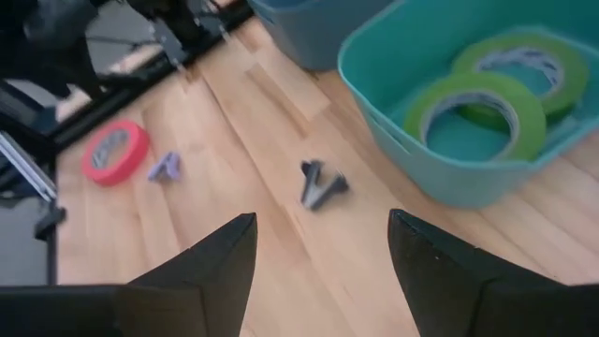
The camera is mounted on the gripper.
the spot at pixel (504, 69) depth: 0.342 meters
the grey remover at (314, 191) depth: 0.343 meters
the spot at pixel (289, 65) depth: 0.485 meters
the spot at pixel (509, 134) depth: 0.306 meters
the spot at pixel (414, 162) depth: 0.256 meters
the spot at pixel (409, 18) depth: 0.305 meters
